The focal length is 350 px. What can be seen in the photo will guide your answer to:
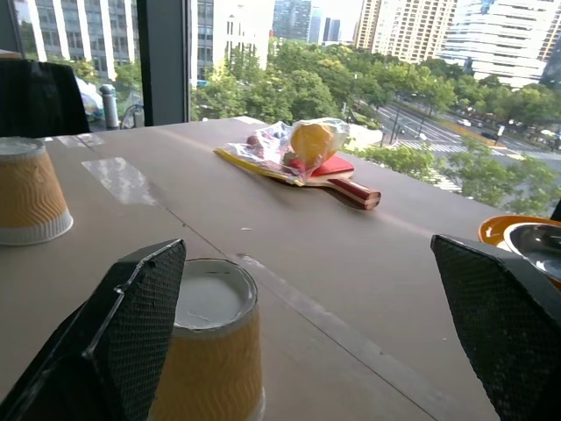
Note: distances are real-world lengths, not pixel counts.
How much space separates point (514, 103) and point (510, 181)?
217mm

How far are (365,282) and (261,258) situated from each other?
0.098m

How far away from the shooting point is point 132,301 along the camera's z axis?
0.069 m

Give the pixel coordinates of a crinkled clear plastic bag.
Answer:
[289,144]

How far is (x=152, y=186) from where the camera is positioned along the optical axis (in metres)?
0.463

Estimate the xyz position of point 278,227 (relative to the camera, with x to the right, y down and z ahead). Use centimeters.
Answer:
(0.3, 1.6, 39.1)

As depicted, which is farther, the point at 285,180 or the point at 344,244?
the point at 285,180

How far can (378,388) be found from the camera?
22.0 cm

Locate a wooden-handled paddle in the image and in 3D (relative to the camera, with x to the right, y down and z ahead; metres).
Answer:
[351,190], at (0.102, -0.031, 0.473)

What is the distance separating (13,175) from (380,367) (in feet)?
1.120

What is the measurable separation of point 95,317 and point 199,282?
0.118 metres

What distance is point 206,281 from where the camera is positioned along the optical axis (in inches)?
7.08

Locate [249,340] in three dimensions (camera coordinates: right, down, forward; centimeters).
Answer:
(-1.3, 6.3, 17.3)

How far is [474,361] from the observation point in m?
0.079

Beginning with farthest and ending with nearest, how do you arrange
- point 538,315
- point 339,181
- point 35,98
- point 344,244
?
point 35,98, point 339,181, point 344,244, point 538,315

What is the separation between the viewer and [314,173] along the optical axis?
20.45 inches

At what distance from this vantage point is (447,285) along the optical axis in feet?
0.302

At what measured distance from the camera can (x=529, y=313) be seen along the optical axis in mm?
64

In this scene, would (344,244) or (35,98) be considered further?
(35,98)
